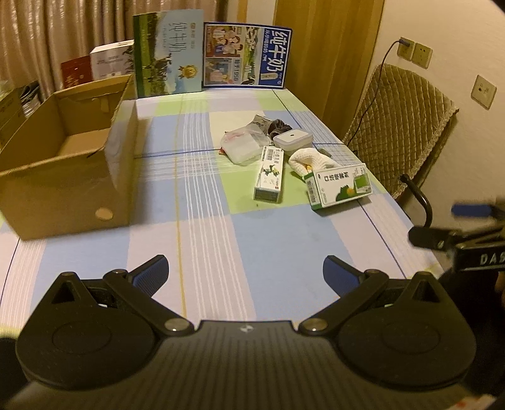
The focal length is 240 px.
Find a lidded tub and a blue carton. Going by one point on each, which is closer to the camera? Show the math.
Lidded tub: pixel (293, 138), depth ≈ 42.8 cm
Blue carton: pixel (247, 55), depth ≈ 65.8 cm
Depths: 42.8 < 65.8
Answer: lidded tub
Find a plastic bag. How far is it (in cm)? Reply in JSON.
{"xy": [240, 145], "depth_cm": 45.6}
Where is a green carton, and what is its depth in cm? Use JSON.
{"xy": [168, 51], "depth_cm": 55.8}
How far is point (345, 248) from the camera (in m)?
0.315
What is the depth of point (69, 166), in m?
0.208
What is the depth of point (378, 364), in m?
0.039
